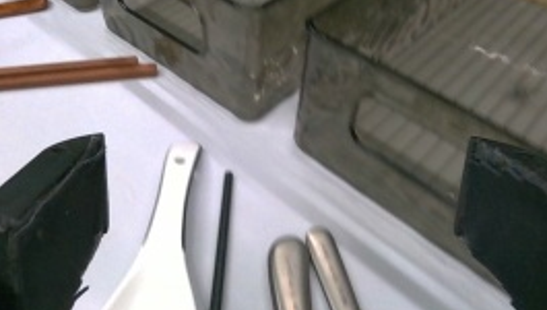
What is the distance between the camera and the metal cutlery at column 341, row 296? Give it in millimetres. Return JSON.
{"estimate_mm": 192}

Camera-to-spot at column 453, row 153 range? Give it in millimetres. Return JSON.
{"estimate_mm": 248}

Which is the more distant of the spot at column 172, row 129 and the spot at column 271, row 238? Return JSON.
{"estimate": "spot at column 172, row 129"}

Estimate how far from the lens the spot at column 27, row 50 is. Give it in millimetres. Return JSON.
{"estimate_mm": 296}

